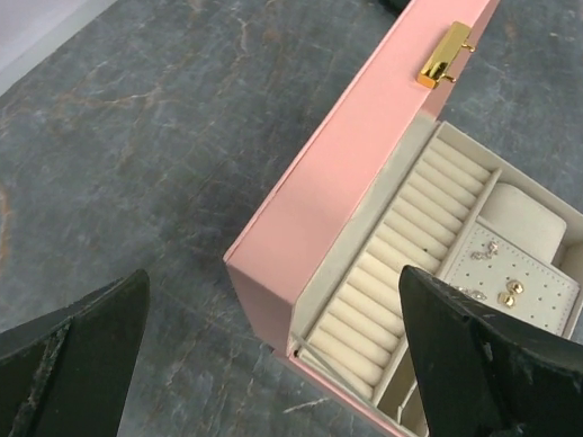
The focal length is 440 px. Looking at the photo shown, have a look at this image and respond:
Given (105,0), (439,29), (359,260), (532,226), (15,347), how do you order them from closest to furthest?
1. (15,347)
2. (439,29)
3. (359,260)
4. (532,226)
5. (105,0)

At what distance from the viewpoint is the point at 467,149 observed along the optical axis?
37.0 cm

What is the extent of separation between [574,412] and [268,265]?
9.2 centimetres

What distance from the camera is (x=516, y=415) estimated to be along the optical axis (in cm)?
7.8

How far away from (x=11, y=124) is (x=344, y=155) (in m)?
0.356

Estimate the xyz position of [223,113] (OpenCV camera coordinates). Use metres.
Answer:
(-0.066, -0.101, 0.423)

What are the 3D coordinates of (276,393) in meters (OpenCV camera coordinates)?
(-0.013, 0.144, 0.361)

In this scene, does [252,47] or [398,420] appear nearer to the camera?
[398,420]

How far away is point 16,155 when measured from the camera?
14.76 inches

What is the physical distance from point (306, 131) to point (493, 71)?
23.4 centimetres

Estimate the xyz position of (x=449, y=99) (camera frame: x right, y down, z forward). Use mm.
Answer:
(169, -127, 477)

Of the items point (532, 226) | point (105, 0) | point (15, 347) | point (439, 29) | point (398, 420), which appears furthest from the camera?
point (105, 0)

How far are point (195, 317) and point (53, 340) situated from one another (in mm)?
288

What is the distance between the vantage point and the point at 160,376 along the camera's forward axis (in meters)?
0.348

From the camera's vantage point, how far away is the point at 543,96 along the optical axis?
50.2cm

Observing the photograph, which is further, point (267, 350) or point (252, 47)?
point (252, 47)

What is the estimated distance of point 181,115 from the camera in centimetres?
41.5

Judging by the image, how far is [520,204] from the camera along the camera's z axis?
0.365m

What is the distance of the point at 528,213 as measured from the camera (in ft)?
1.194

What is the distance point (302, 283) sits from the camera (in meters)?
0.139

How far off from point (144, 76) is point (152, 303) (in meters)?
0.216

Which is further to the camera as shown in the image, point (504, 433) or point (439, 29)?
point (439, 29)

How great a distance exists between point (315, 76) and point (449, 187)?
0.599ft
